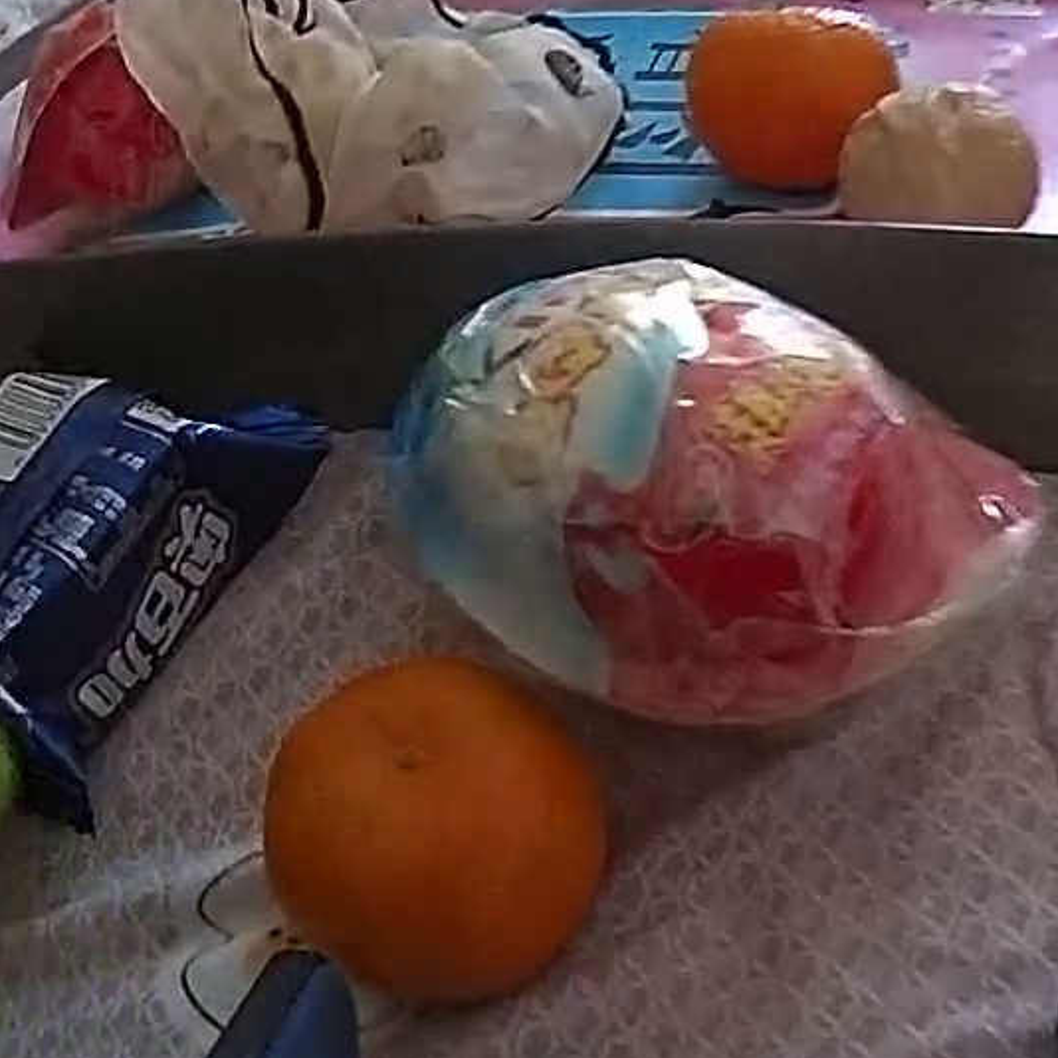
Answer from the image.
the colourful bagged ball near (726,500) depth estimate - 11.6 centimeters
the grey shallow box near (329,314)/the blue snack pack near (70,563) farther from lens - The grey shallow box
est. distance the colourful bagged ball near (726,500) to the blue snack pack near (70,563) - 8.8 centimeters
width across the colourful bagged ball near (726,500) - 6.1 centimeters
